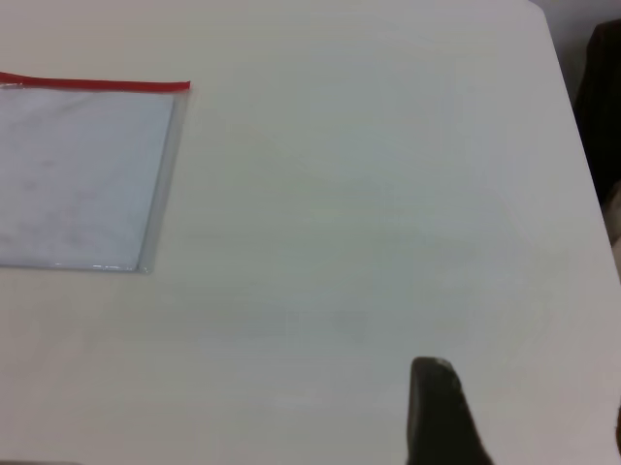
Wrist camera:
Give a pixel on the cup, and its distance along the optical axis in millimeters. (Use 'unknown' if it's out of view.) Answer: unknown
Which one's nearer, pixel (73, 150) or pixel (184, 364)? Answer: pixel (184, 364)
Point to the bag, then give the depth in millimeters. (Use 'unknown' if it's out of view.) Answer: (77, 173), 591 millimeters
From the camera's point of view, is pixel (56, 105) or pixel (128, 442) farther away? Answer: pixel (56, 105)
